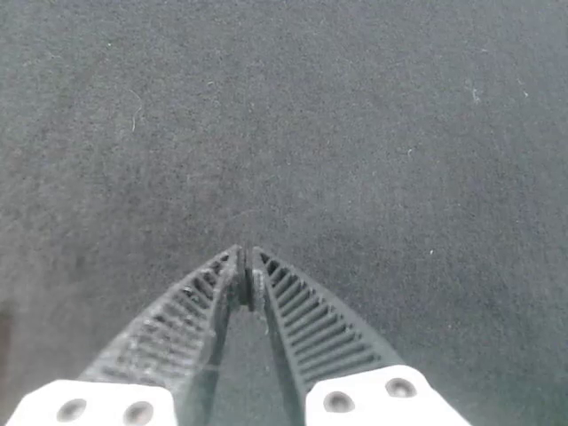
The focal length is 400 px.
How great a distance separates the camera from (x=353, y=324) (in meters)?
0.09

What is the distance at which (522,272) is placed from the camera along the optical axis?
0.18 metres

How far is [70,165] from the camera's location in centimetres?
17.4

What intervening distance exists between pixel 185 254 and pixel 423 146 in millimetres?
122

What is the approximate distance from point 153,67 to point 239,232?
3.57 inches

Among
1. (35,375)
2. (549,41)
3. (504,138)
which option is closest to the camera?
(35,375)

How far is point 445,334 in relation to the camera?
0.17 m

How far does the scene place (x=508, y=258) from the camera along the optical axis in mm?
180

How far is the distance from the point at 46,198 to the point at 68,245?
0.075ft

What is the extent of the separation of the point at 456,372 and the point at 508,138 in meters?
0.12

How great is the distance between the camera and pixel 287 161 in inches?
7.27

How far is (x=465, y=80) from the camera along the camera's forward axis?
207 millimetres

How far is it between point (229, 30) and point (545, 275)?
0.19m

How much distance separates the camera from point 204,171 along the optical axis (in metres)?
0.18

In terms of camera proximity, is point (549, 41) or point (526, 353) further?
point (549, 41)

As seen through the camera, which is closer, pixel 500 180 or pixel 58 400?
pixel 58 400

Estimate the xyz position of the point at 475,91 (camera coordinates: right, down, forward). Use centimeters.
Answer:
(10.0, -5.9, 20.6)

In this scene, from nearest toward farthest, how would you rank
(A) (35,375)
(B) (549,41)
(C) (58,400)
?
(C) (58,400) → (A) (35,375) → (B) (549,41)

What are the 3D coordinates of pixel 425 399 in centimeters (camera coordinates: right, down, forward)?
(2.6, 3.5, 7.3)

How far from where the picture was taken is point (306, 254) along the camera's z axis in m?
0.17

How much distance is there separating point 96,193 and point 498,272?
177mm

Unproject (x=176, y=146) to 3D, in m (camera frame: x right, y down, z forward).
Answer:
(-0.046, -0.027, 0.181)

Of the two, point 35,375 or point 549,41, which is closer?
point 35,375
